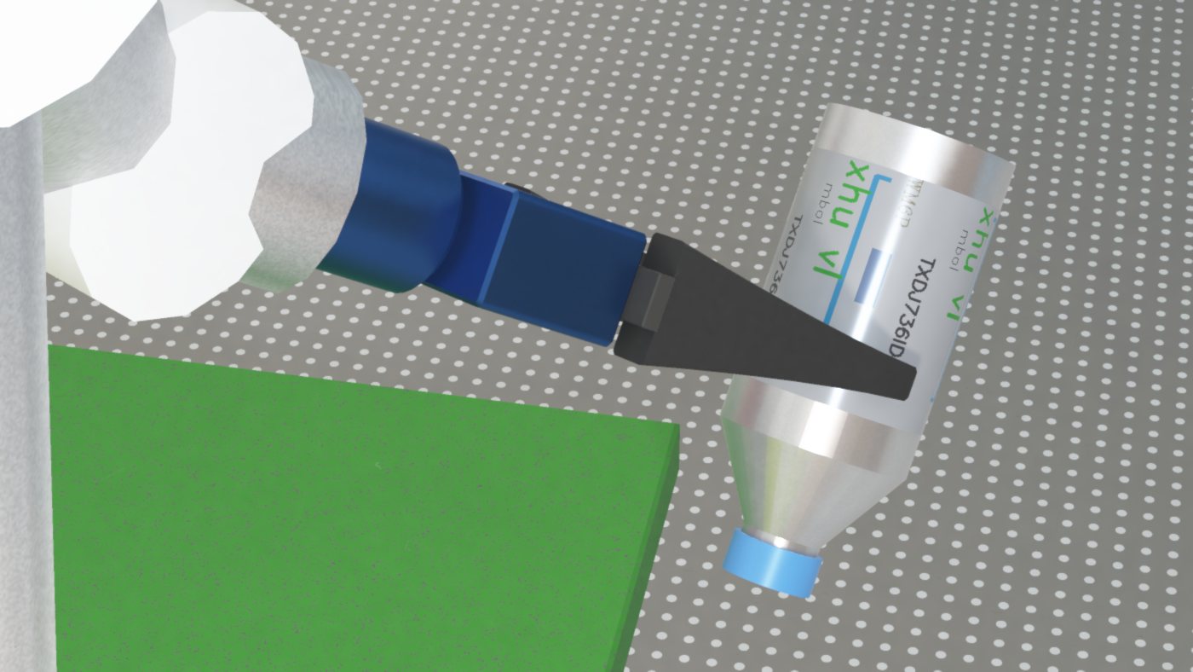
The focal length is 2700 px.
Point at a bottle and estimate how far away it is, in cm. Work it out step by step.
Location: (879, 285)
Endpoints: (764, 586), (923, 129)
Apparent size = sqrt((923 - 764)^2 + (586 - 129)^2) = 484 px
Physical size: about 15.3 cm
Distance from the camera = focal length * physical size / apparent size = 2700 * 15.3 / 484 = 85.4 cm
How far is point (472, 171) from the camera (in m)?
2.735
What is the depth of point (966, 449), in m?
2.387
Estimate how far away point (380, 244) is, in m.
0.742
